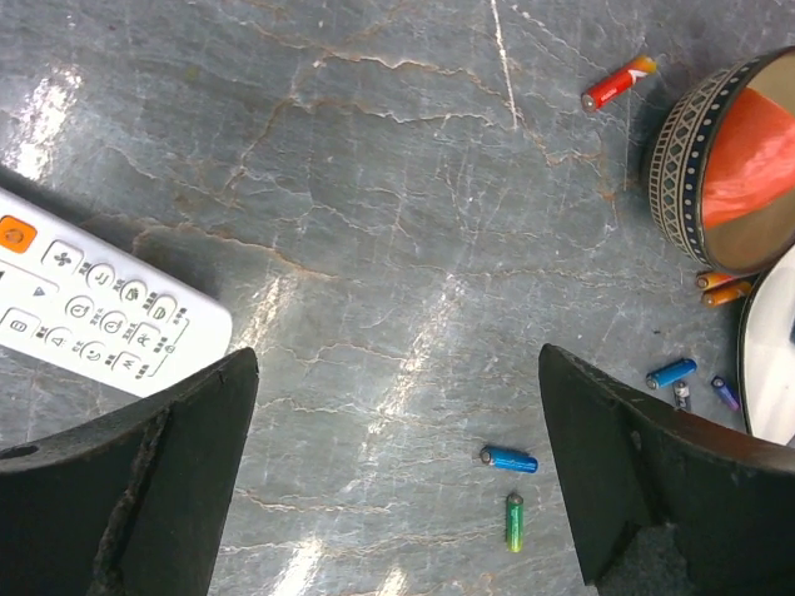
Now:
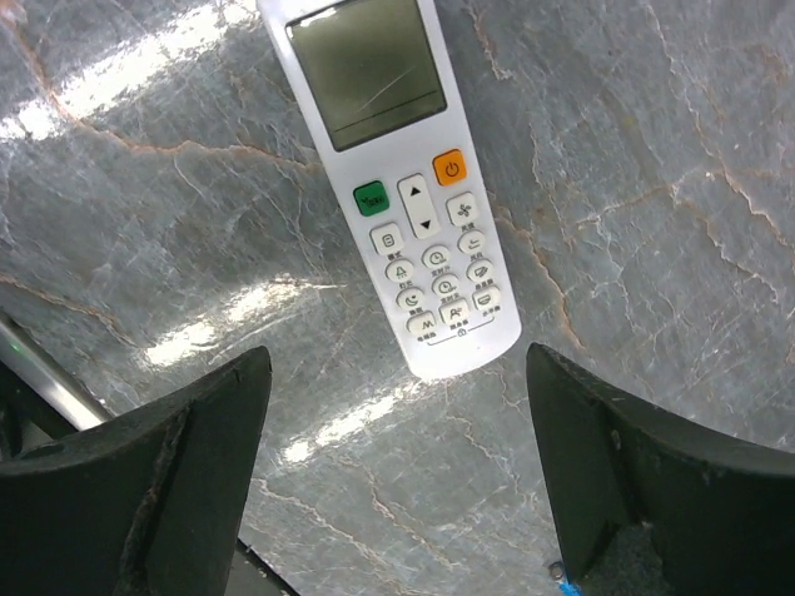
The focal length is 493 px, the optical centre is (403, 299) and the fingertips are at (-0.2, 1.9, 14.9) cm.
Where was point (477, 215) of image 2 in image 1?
[81, 255]
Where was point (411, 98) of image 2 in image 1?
out of view
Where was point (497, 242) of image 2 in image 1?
[127, 260]
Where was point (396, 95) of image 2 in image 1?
out of view
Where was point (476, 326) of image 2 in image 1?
[177, 336]
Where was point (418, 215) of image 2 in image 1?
[25, 290]
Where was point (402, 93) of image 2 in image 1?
out of view
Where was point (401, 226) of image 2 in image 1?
[19, 307]
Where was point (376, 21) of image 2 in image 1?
out of view
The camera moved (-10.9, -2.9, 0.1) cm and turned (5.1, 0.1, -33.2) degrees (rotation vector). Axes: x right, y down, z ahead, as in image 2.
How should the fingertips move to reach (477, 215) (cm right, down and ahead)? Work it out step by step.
Same point in image 1: (81, 255)
Lens distortion: small
Corrected for the turn = (81, 255) rotated by (-5.1, -0.1, 33.2) degrees = (149, 131)
Parallax in x = 149 - 477 = -328 px
Pixels from centre = 149 - 403 = -254 px
Depth = (focal length · move right - pixels from centre · move ahead) / parallax = (493 · (-10.9) - (-254) · 0.1) / (-328) = (-5373.7 - (-25.4)) / (-328) = -5348.3 / (-328) = 16.3 cm
Right of the camera = (x - centre x) · depth / focal length = (477 - 403) · 16.3 / 493 = 2.4 cm
Down from the camera = (y - centre y) · depth / focal length = (215 - 299) · 16.3 / 493 = -2.8 cm
Offset = (right, down, depth) - fingertips = (2.4, -2.8, 16.3) - (-0.2, 1.9, 14.9) = (2.6, -4.7, 1.4) cm
Would closing now pinch that exact spot? no
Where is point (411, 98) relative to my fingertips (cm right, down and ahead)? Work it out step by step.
Same point in image 1: out of view, so can't triangulate
Estimated depth ≈ 14.3 cm
Right of the camera = (x - centre x) · depth / focal length = (411 - 403) · 14.3 / 493 = 0.2 cm
Down from the camera = (y - centre y) · depth / focal length = (98 - 299) · 14.3 / 493 = -5.8 cm
Offset = (right, down, depth) - fingertips = (0.2, -5.8, 14.3) - (-0.2, 1.9, 14.9) = (0.4, -7.7, -0.6) cm
Would closing now pinch that exact spot? no
